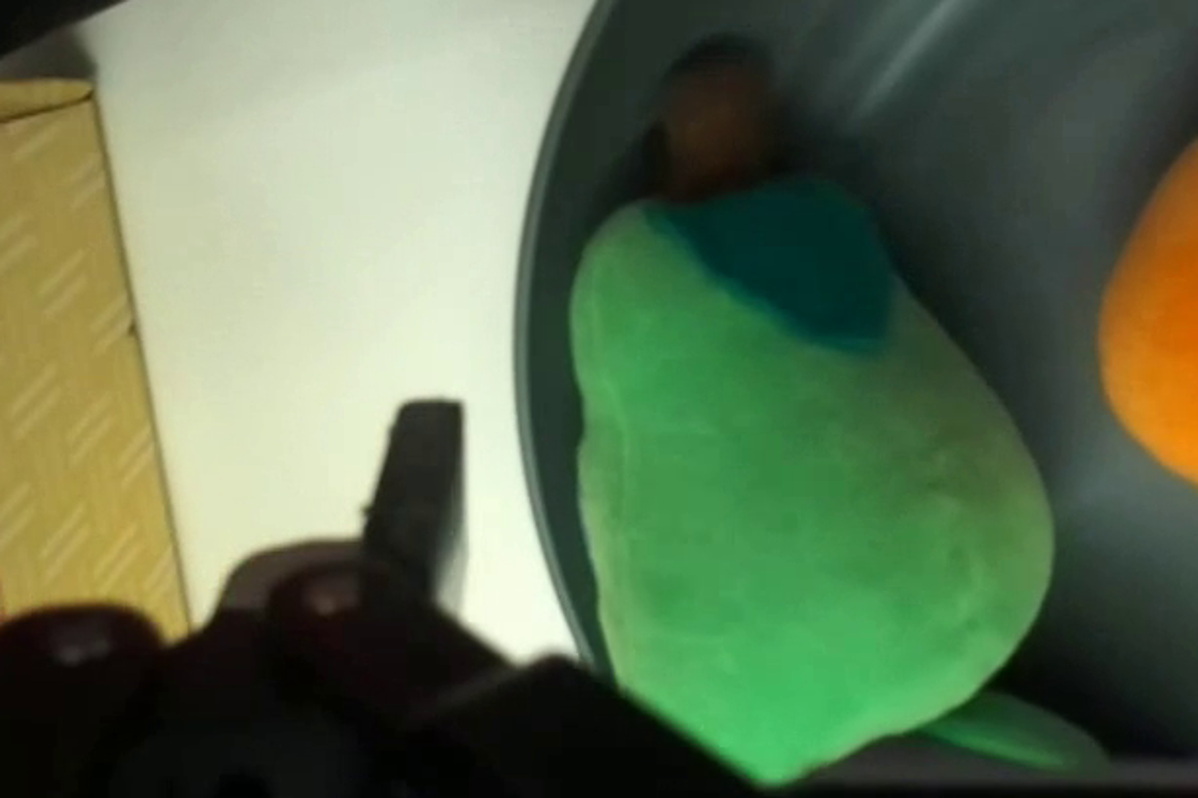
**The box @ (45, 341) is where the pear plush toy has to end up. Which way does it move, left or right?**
left

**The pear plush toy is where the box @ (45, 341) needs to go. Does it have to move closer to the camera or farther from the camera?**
closer

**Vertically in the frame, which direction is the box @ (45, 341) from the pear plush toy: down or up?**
up

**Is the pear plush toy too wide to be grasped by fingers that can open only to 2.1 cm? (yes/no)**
Yes

